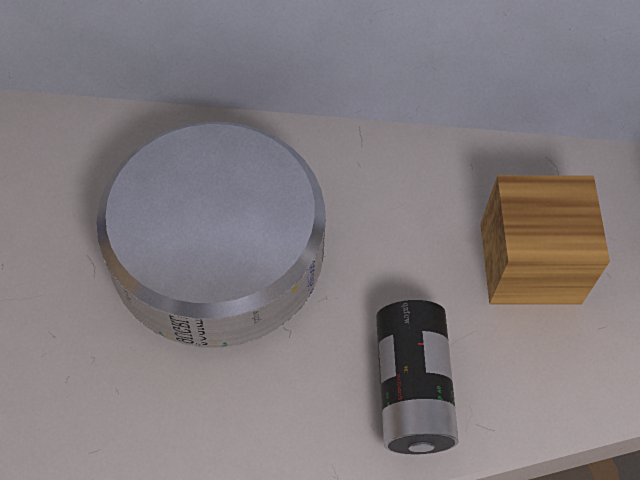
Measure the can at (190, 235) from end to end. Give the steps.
True size ≈ 8.3 cm
Opposite edges: (97, 235), (324, 235)
Size in the image = 324 - 97 = 227 px
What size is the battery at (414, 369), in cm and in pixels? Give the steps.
True size ≈ 5.4 cm
Opposite edges: (408, 300), (422, 453)
Size in the image = √((422 - 408)² + (453 - 300)²) = 154 px
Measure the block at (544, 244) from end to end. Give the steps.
True size ≈ 5.1 cm
Opposite edges: (544, 175), (545, 303)
Size in the image = √((545 - 544)² + (303 - 175)²) = 128 px
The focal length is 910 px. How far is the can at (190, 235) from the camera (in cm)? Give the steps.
Distance = focal length · true size / size in the image = 910 · 8.3 / 227 = 33.3 cm
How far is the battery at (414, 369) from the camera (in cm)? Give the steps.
Distance = focal length · true size / size in the image = 910 · 5.4 / 154 = 31.9 cm
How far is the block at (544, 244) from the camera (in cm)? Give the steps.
Distance = focal length · true size / size in the image = 910 · 5.1 / 128 = 36.3 cm
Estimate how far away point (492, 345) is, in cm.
35.0
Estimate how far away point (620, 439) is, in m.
0.334
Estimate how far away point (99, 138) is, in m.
0.392
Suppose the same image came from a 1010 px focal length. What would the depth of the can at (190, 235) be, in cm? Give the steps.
Distance = focal length · true size / size in the image = 1010 · 8.3 / 227 = 36.9 cm
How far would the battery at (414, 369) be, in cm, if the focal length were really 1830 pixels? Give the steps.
Distance = focal length · true size / size in the image = 1830 · 5.4 / 154 = 64.2 cm
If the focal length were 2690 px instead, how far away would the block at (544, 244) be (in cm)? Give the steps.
Distance = focal length · true size / size in the image = 2690 · 5.1 / 128 = 107.2 cm
